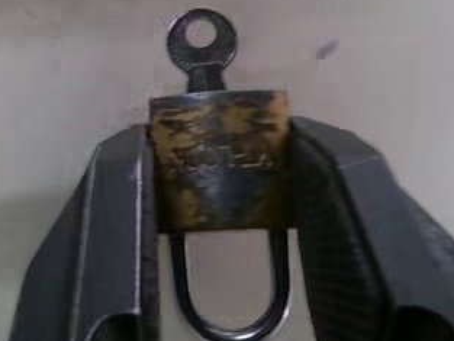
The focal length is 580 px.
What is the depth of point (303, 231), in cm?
8.4
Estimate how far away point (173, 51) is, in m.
0.112
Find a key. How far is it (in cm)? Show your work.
Pixel: (199, 45)
Edge pixels: (167, 50), (235, 50)
Size in pixels = 235 - 167 = 68 px
Real size ≈ 1.3 cm
Distance from the camera = focal length * real size / size in pixels = 580 * 1.3 / 68 = 11.1 cm
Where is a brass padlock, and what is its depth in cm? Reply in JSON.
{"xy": [221, 160], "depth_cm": 9.2}
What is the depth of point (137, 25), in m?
0.120
